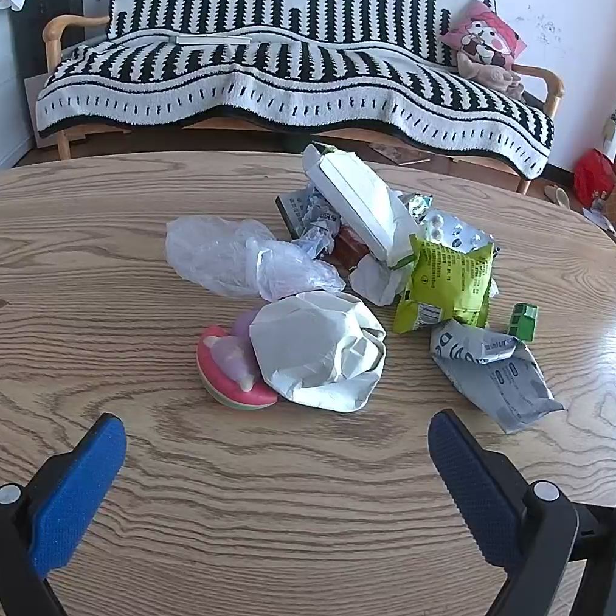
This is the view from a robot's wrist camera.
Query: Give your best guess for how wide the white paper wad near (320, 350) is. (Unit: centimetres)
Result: Roughly 7.7 centimetres.
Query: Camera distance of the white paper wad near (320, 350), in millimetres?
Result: Roughly 192 millimetres.
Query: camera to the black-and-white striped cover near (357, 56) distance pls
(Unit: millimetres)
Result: Roughly 937 millimetres.
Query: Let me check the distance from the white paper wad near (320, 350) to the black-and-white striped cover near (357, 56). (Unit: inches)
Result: Roughly 43.9 inches.
